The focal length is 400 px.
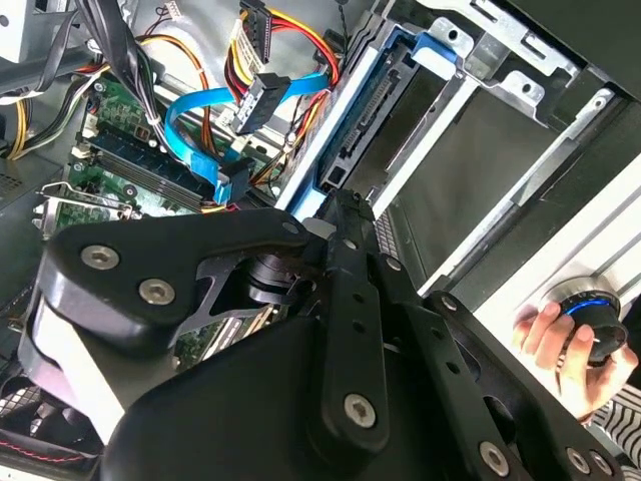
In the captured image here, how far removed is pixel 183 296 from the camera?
73mm

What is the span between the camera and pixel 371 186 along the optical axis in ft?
0.59

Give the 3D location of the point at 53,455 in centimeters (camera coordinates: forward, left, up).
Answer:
(28.9, 19.5, -15.9)

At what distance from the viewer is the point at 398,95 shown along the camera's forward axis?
0.16 meters

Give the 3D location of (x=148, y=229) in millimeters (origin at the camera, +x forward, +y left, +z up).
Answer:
(84, 36, 2)

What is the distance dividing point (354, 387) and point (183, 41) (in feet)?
0.98

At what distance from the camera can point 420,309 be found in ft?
0.33

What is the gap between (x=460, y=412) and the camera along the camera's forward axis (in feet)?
0.23

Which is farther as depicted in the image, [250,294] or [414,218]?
[414,218]

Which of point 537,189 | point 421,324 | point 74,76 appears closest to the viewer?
point 421,324

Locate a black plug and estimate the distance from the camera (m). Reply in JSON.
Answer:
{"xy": [261, 99], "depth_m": 0.134}

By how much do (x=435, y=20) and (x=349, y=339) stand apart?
4.72 inches

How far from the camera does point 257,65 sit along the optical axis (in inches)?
7.03

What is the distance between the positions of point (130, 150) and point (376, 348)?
0.28 metres

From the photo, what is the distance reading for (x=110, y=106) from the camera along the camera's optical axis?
298mm

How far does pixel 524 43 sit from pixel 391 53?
4.7cm

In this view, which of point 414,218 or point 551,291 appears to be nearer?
point 414,218

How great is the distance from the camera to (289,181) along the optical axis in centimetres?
18.8
